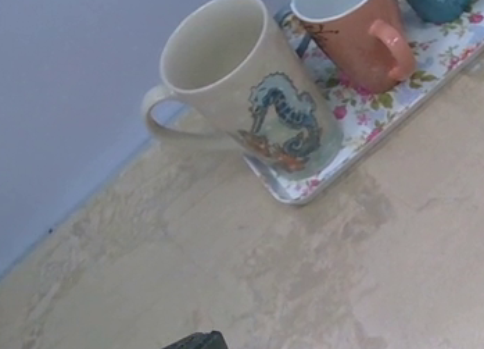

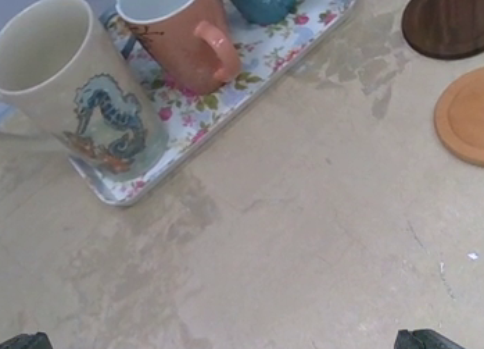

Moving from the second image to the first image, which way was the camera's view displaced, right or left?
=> left
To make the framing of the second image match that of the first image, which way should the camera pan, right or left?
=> left
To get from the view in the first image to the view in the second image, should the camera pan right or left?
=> right
